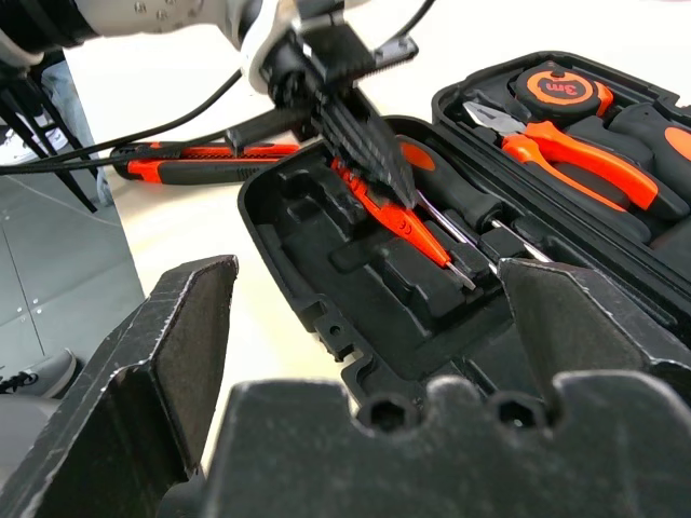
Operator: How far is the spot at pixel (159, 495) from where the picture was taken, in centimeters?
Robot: 6.4 centimeters
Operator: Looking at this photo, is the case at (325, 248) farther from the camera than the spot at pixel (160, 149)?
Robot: Nope
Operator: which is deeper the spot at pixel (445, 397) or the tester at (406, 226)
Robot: The tester at (406, 226)
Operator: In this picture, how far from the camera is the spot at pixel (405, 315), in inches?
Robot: 8.6 inches
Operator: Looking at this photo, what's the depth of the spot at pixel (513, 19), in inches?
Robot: 16.1 inches
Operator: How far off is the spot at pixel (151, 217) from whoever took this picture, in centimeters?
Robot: 28.4 centimeters
